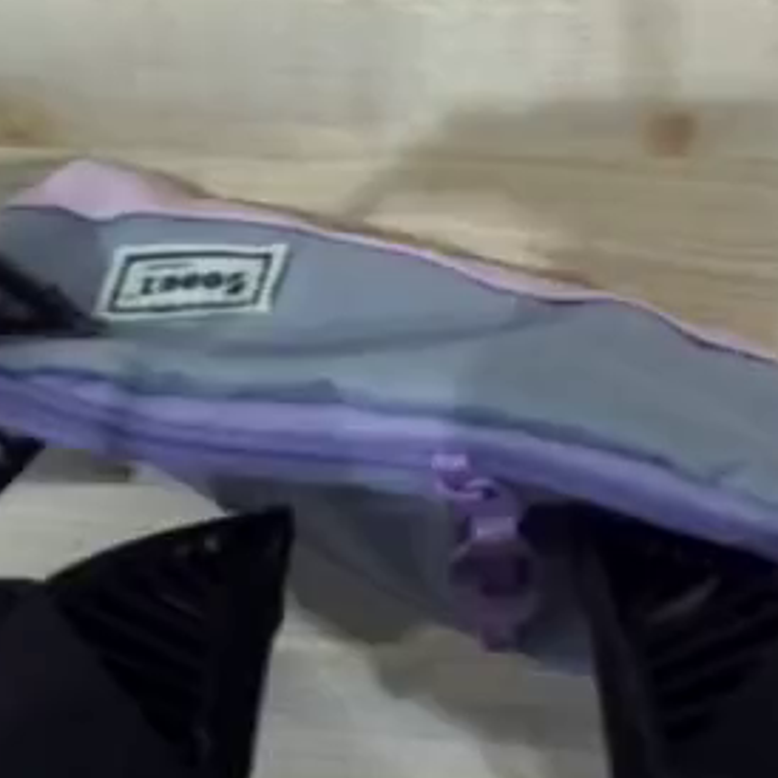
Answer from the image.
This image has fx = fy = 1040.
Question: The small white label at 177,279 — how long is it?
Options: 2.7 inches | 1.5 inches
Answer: 1.5 inches

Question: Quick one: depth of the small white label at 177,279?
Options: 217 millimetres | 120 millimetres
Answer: 217 millimetres

